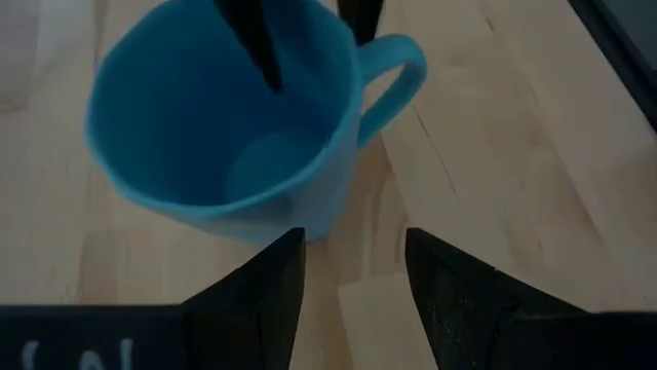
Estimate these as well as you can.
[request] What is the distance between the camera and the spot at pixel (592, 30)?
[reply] about 214 mm
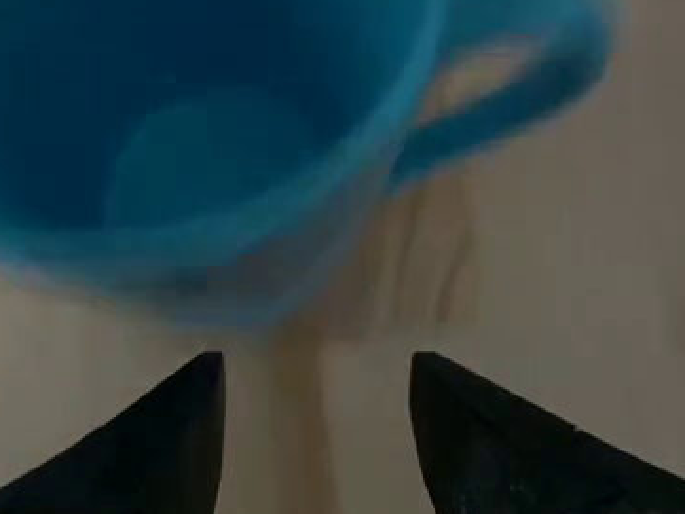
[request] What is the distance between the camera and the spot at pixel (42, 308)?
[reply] about 159 mm
